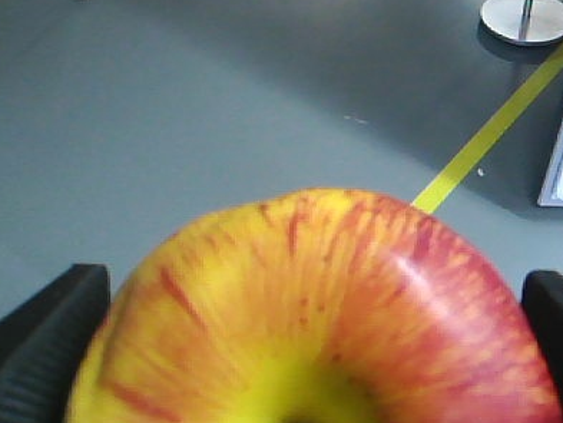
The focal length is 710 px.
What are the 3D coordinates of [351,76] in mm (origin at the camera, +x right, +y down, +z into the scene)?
(199, -385, 1988)

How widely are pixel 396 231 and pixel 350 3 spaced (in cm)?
225.2

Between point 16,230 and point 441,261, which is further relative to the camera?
point 16,230

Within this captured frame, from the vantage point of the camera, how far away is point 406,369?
9.2 cm

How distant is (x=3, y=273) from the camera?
1608 mm

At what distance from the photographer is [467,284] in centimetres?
9.6

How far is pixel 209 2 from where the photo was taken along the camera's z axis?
2.287m

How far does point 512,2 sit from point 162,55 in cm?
109.4

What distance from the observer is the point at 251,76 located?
2.015 m

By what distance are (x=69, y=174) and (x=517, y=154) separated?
1.122 metres

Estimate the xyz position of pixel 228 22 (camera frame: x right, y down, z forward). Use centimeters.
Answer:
(-17.0, -60.0, 220.7)

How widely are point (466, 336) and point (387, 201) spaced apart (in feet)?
0.071

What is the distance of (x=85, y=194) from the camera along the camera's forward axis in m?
1.747

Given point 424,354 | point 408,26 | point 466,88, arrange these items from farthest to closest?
1. point 408,26
2. point 466,88
3. point 424,354

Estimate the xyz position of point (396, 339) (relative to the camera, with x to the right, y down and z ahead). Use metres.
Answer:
(0.015, 0.016, 0.092)

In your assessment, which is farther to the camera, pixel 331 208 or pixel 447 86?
pixel 447 86

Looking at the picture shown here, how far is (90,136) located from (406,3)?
1.072 m

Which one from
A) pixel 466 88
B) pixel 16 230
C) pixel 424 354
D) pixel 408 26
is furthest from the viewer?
pixel 408 26

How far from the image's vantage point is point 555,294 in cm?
10.4

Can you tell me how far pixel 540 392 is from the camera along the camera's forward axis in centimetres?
9.3

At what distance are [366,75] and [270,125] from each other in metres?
0.337

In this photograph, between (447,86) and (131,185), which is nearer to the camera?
(131,185)

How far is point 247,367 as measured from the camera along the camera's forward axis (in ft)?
0.305
